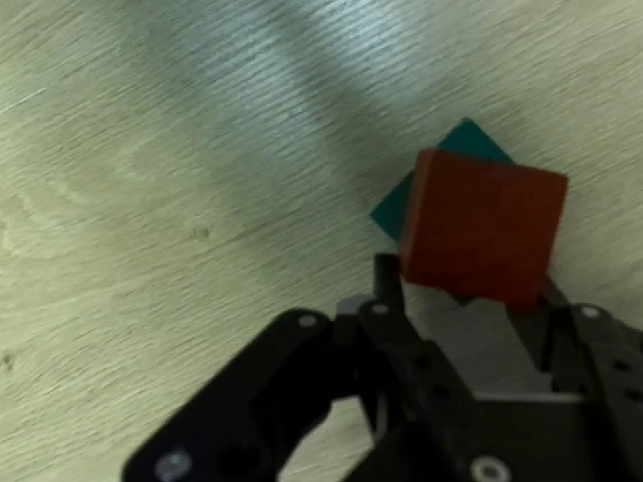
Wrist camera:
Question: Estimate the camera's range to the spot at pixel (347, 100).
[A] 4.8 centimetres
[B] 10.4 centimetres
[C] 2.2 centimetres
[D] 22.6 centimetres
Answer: [D] 22.6 centimetres

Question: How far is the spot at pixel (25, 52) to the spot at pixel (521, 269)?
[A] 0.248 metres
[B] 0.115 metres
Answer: [A] 0.248 metres

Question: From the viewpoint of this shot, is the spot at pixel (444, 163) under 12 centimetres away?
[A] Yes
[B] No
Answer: [B] No

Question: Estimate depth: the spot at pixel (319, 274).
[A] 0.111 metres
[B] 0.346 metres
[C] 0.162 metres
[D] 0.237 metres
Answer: [D] 0.237 metres

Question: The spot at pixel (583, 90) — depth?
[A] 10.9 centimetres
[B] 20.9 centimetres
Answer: [B] 20.9 centimetres

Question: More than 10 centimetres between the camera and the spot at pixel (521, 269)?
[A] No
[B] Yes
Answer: [B] Yes

